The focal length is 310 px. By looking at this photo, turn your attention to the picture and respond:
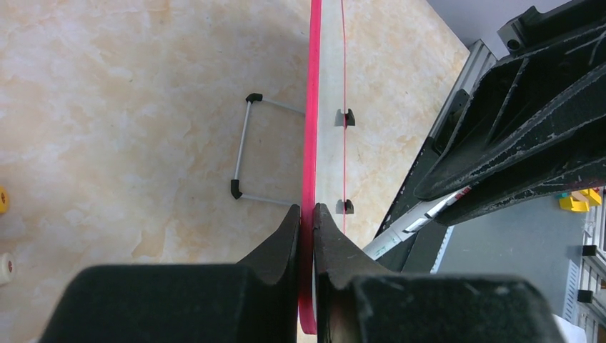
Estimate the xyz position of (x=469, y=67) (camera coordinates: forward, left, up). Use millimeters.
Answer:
(743, -391, 253)

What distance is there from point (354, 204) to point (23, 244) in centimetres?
39.7

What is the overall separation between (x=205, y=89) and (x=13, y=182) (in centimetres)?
22.8

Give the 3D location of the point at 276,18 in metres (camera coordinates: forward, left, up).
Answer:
(0.511, 0.053, 0.254)

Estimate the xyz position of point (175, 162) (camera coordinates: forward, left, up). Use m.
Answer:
(0.379, 0.163, 0.011)

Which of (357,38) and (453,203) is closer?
(453,203)

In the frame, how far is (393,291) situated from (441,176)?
0.121 metres

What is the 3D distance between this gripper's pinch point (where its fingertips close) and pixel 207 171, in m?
0.277

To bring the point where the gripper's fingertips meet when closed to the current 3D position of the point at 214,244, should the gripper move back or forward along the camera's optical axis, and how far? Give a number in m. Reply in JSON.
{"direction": "forward", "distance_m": 0.226}

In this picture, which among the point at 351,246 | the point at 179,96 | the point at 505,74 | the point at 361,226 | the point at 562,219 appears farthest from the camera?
the point at 562,219

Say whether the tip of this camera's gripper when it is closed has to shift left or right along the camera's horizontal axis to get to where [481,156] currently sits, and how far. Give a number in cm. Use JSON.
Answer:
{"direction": "right", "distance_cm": 7.3}

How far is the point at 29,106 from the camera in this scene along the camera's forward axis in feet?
1.068

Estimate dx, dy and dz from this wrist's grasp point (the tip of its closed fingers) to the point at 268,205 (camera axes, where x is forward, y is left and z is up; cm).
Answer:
(27.1, 5.4, -2.7)

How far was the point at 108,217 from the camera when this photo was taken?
0.332m

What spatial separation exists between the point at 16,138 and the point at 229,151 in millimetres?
218

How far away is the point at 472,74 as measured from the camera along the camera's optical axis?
2.423ft

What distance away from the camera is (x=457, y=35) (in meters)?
0.823

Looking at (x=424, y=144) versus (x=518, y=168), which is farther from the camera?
(x=424, y=144)

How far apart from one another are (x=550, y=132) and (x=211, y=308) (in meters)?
0.133

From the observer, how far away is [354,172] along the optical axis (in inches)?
19.78

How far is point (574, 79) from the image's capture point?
0.127 m

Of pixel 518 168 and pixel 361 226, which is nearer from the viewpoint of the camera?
pixel 518 168

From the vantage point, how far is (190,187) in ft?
1.243

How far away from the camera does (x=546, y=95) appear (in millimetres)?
135

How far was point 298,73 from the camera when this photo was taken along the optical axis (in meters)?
0.502

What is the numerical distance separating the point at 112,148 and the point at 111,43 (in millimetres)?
137

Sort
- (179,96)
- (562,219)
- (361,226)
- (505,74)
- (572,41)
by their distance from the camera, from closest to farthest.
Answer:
(572,41)
(505,74)
(179,96)
(361,226)
(562,219)
